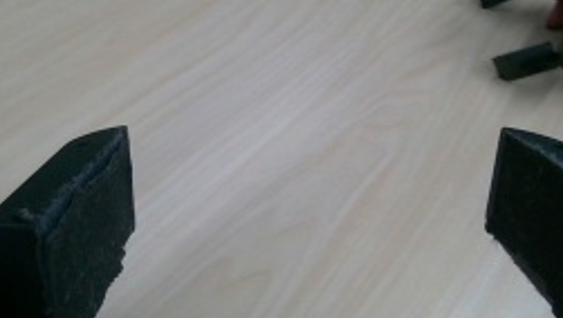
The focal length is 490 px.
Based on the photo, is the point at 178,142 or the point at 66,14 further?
the point at 66,14

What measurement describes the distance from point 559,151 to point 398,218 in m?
0.217

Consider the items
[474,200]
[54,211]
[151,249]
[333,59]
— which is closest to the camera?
[54,211]

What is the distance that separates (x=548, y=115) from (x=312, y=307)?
0.241 meters

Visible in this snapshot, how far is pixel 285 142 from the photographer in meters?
0.310

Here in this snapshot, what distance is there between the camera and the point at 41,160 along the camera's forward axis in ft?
0.897

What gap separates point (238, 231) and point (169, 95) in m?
0.103

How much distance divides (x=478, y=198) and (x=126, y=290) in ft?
0.719

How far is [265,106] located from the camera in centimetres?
32.2

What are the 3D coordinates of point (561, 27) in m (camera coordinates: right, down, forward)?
(0.247, -0.116, 0.425)

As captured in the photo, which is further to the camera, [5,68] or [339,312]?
[5,68]

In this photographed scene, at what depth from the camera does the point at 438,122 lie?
0.344 meters

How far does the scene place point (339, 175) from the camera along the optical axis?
0.305m

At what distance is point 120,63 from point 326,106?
14.2cm

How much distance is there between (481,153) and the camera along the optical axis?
0.337 m

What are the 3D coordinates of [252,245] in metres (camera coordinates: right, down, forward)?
(-0.016, 0.047, 0.271)

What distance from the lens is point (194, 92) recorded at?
0.317m

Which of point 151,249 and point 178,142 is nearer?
point 151,249

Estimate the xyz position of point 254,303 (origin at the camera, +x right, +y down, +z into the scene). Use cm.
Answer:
(-1.4, 7.4, 25.6)

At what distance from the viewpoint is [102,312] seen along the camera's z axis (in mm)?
239

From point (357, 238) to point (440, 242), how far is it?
51 mm

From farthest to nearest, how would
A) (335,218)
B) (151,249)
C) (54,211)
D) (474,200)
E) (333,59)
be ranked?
(333,59) > (474,200) > (335,218) > (151,249) > (54,211)

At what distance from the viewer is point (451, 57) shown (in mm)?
382
